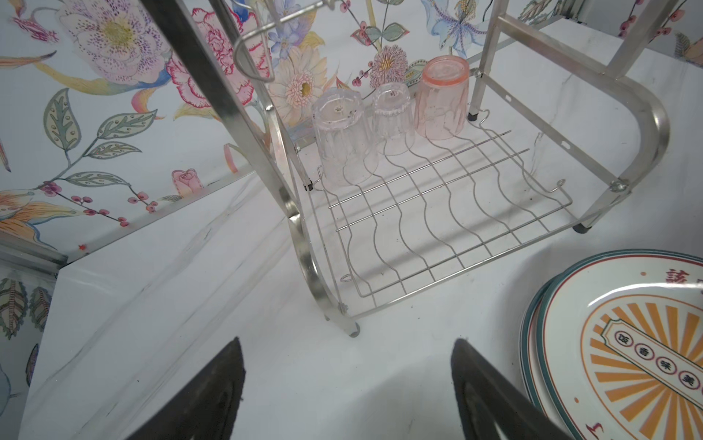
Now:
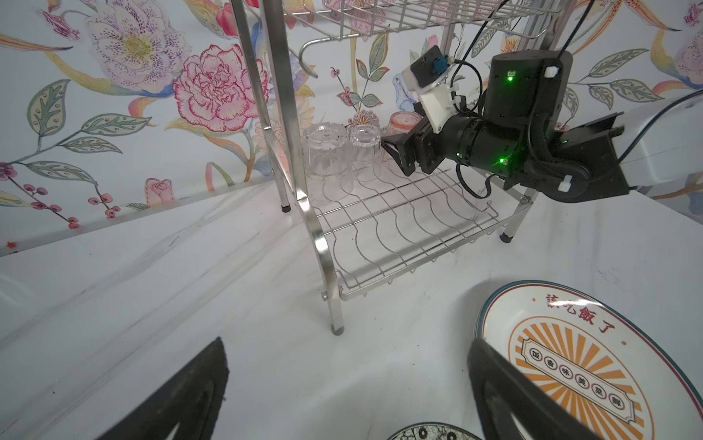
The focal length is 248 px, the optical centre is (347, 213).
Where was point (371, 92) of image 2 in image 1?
[393, 20]
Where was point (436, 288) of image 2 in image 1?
[482, 268]
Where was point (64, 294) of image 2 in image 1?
[128, 292]
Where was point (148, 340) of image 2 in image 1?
[201, 334]
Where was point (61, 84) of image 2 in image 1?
[62, 95]
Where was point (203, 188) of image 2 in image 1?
[226, 171]
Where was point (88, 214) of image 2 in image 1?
[132, 212]
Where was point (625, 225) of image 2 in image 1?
out of view
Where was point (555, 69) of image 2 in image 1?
moved
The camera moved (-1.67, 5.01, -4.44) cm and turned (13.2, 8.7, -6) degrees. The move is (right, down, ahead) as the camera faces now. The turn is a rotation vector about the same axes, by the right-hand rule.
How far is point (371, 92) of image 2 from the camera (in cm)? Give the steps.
Match in image 1: (393, 20)
Lens distortion: small, but non-square pixels can throw off triangulation
Depth ≈ 57.3 cm
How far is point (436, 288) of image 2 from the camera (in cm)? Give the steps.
Match in image 1: (482, 268)
Lens distortion: small
With the camera's turn undone = (482, 268) rotated by (-13.2, -8.7, 6) degrees = (436, 339)
Disparity in y = 339 - 288 = 51 px
Pixels from centre = 339 - 213 = 126 px
Depth = (focal length × move down - pixels from centre × move ahead) / disparity = (248 × 5.01 - 126 × (-4.44)) / 51 = (1242.48 - (-559.44)) / 51 = 1801.92 / 51 = 35.3 cm
